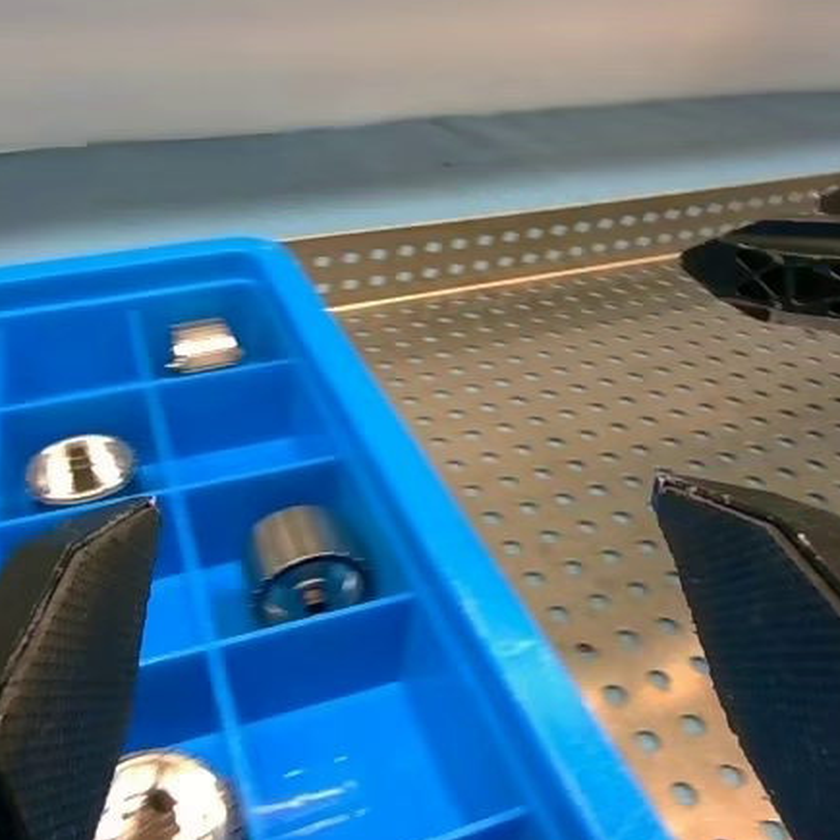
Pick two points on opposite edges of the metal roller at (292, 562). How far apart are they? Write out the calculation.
Actual span ≈ 2.8 cm
Endpoints: (247, 574), (351, 549)
Span in pixels = √((351 - 247)² + (574 - 549)²) = 107 px
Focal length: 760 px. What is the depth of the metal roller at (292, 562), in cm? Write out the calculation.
Depth = focal length · actual span / span in pixels = 760 · 2.8 / 107 = 19.9 cm
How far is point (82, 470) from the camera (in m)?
0.234
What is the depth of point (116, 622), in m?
0.086
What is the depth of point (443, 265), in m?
0.407
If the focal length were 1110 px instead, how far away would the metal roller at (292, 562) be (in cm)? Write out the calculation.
Depth = focal length · actual span / span in pixels = 1110 · 2.8 / 107 = 29.0 cm
